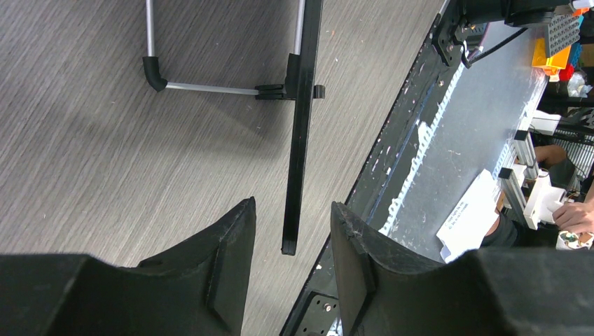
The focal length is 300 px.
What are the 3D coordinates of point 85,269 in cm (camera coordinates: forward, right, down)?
(3.5, -2.5, 1.2)

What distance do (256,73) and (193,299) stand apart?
0.847 feet

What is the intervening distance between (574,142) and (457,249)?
134.32 inches

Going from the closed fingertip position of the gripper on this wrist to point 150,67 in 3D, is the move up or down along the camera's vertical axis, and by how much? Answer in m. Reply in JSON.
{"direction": "up", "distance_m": 0.096}

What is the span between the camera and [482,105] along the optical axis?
631mm

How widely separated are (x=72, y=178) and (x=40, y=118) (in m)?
0.04

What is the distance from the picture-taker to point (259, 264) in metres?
0.35

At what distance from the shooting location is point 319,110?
350 mm

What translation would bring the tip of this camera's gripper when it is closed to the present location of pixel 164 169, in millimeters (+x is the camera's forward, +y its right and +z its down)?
(107, -110, -18)

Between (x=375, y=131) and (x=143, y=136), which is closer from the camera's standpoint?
(x=143, y=136)

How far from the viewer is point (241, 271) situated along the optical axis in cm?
11.0

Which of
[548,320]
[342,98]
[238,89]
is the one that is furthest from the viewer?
[342,98]

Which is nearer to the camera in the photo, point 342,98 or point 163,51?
point 163,51

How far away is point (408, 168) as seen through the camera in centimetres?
49.7

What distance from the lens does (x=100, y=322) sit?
38 millimetres

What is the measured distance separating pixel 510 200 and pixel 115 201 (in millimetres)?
1028

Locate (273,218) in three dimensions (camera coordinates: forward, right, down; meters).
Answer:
(0.344, -0.026, 0.055)

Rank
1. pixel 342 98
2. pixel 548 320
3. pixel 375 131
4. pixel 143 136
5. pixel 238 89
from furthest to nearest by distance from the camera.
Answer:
pixel 375 131 > pixel 342 98 > pixel 238 89 > pixel 143 136 > pixel 548 320

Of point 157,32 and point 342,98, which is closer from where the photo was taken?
point 157,32

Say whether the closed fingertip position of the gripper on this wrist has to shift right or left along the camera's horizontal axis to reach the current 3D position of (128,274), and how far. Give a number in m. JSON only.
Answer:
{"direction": "left", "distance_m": 0.022}

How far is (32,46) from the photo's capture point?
0.19m

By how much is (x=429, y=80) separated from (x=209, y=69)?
367 mm

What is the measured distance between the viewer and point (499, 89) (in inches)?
26.17

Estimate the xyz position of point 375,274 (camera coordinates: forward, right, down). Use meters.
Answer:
(0.060, 0.016, 0.021)

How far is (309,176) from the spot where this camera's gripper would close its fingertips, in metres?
0.22

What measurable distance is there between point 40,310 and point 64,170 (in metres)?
0.23

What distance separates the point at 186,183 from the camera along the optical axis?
0.890ft
